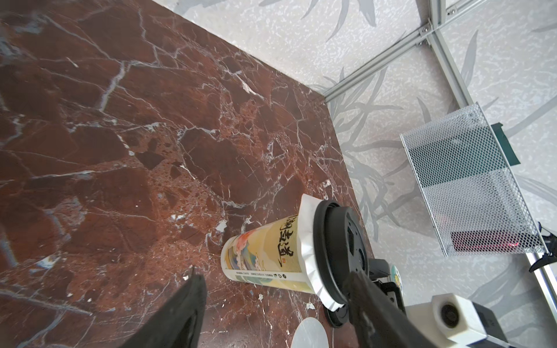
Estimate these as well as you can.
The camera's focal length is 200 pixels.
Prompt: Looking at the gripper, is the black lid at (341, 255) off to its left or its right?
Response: Right.

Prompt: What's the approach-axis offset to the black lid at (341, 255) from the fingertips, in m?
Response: 0.054 metres.

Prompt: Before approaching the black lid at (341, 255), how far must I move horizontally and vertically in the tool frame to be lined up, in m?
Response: 0.054 metres right and 0.043 metres down.

